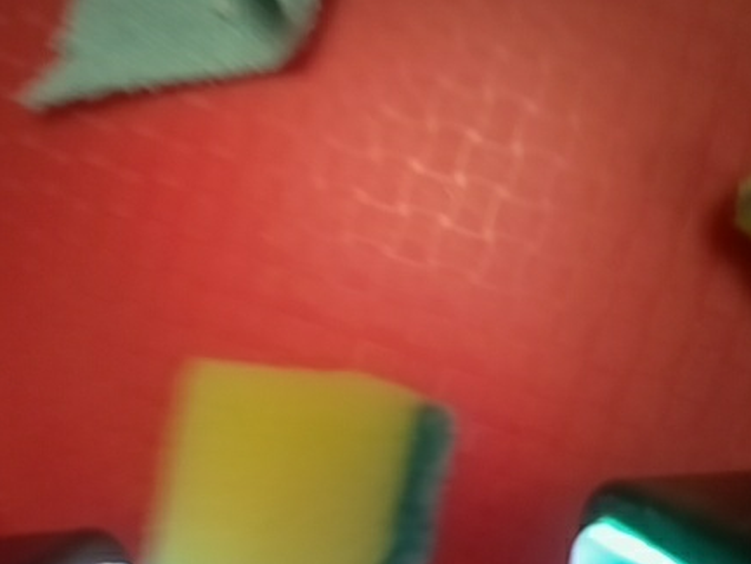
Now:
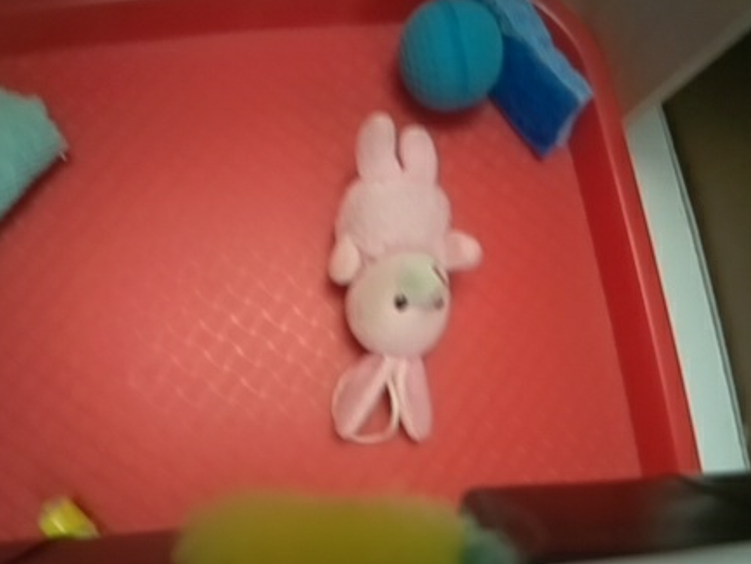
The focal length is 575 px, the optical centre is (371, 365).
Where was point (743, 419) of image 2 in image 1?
out of view
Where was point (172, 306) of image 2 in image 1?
out of view
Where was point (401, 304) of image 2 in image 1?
out of view
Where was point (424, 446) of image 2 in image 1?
out of view
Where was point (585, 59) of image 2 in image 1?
out of view
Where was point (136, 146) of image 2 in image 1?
out of view
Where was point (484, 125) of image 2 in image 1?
out of view
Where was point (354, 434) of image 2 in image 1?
out of view
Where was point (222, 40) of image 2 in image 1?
out of view
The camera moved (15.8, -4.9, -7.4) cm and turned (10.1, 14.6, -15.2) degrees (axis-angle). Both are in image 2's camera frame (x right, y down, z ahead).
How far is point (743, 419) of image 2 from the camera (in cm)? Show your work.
In image 1: out of view, so can't triangulate
Depth by eye ≈ 26.6 cm
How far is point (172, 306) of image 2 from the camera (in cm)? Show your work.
In image 1: out of view, so can't triangulate
Depth by eye ≈ 22.9 cm
